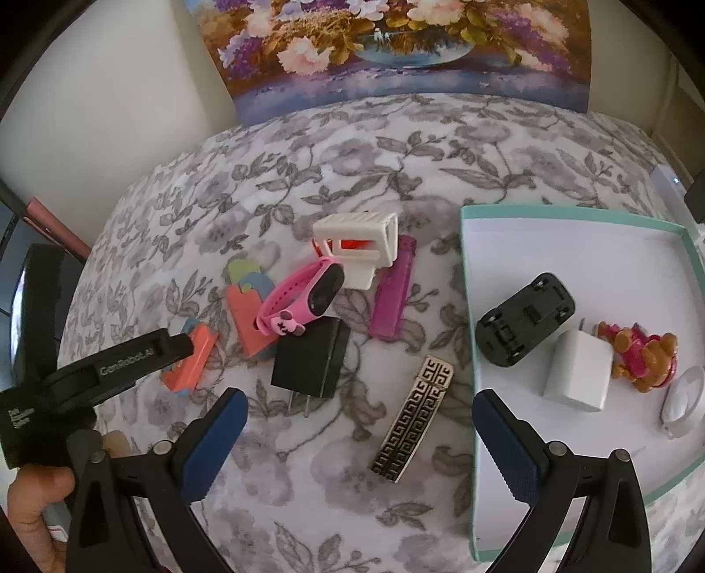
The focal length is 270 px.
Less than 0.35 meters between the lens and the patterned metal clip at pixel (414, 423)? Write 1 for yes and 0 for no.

1

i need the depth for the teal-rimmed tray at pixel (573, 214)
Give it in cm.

15.4 centimeters

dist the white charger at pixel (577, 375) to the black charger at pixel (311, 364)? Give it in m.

0.163 meters

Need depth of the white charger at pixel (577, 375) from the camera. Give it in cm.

11.5 centimeters

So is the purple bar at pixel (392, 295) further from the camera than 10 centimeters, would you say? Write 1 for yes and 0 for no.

1

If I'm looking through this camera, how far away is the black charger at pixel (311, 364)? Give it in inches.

6.4 inches

